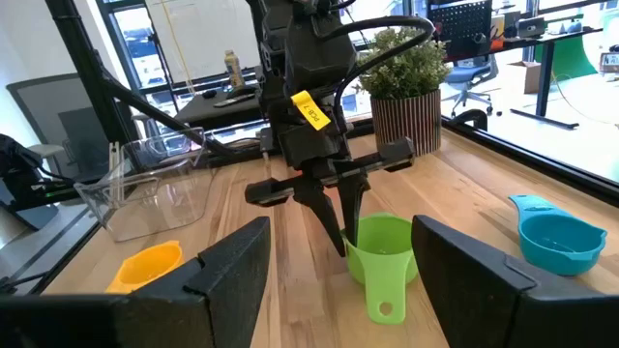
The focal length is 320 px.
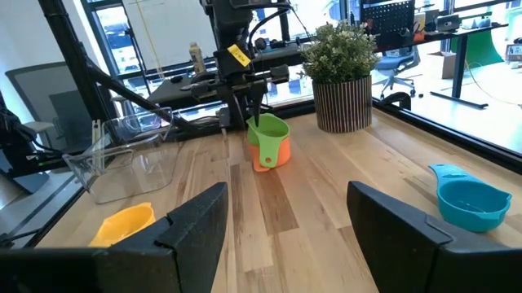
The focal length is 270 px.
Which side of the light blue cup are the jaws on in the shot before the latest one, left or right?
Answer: left
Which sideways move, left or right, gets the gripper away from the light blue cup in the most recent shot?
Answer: left
